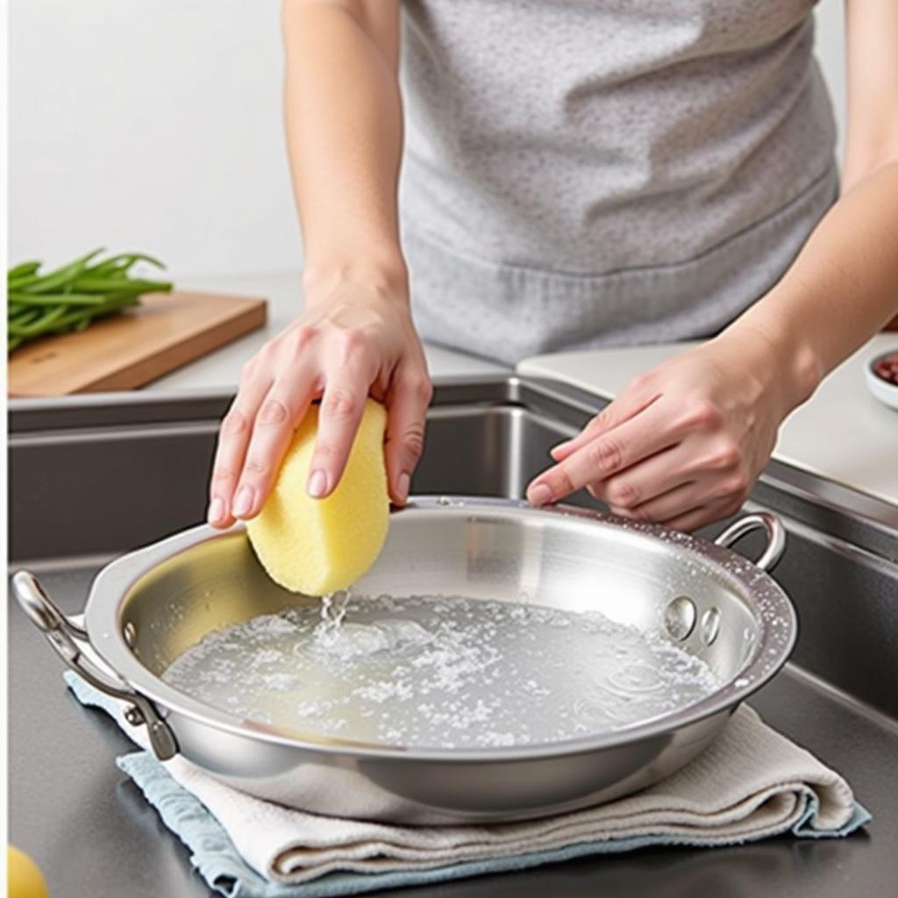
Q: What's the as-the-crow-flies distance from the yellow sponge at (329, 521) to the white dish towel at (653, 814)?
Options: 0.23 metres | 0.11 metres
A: 0.23 metres
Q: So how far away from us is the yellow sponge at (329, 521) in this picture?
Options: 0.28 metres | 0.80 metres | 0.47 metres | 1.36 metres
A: 1.36 metres
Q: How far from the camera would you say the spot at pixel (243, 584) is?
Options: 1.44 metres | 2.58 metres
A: 1.44 metres
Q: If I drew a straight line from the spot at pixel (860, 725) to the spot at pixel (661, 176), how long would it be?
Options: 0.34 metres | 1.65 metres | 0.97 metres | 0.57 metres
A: 0.57 metres
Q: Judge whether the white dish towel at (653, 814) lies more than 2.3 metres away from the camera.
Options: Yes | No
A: No
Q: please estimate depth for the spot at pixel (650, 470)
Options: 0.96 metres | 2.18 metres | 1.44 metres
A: 1.44 metres
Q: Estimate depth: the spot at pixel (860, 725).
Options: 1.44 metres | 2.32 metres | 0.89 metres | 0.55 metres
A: 1.44 metres
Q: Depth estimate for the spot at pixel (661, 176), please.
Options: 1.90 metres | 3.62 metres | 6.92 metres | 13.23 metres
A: 1.90 metres
